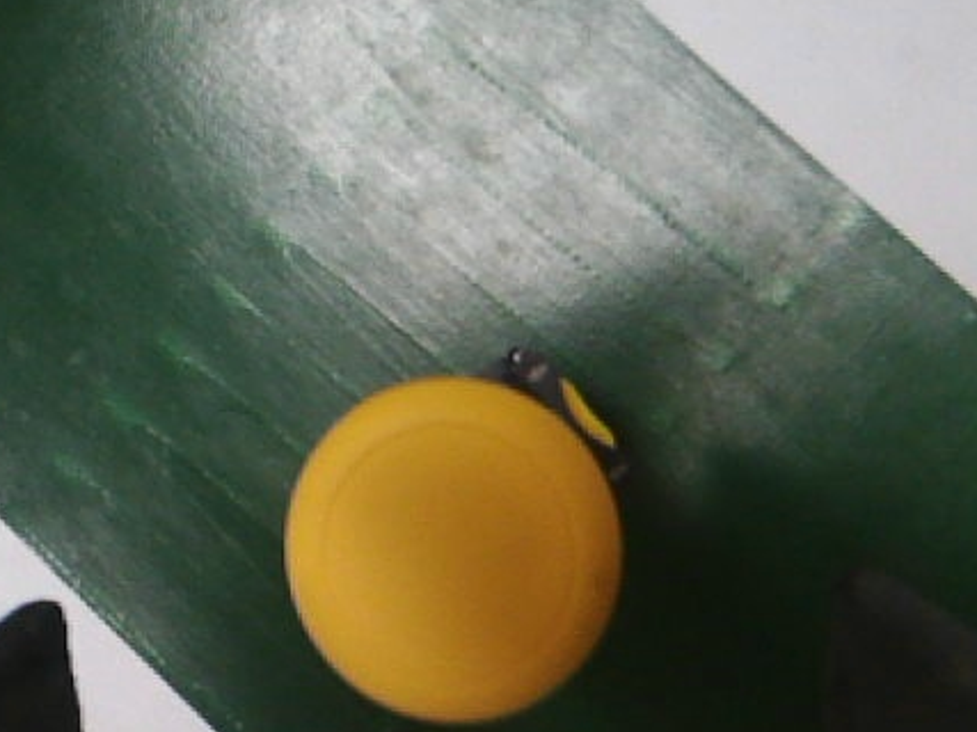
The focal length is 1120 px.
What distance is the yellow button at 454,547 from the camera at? 13.0 cm.
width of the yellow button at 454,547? 4.0 cm.
